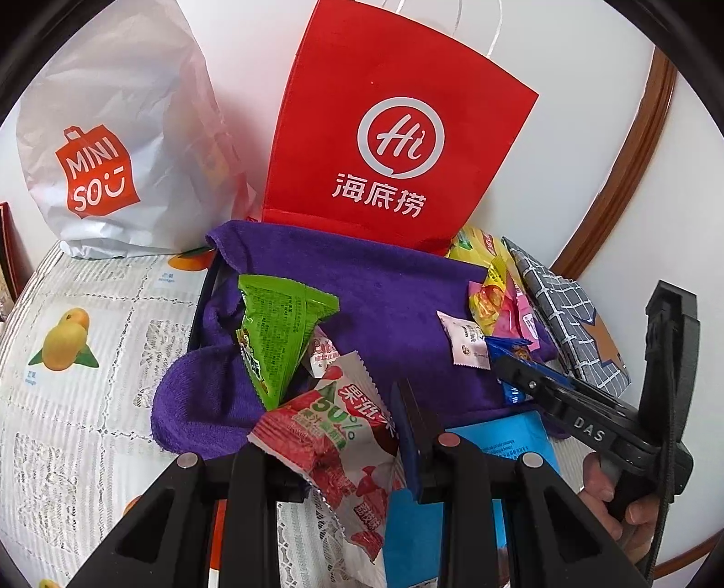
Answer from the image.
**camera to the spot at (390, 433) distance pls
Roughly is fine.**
~9 centimeters.

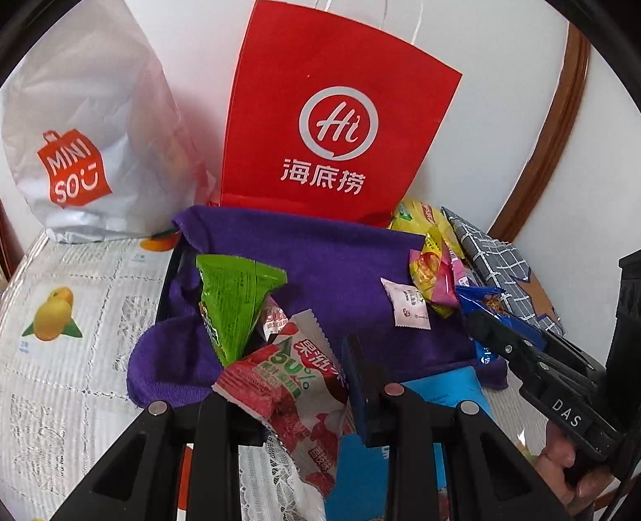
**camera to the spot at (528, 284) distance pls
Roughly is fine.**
~43 centimeters.

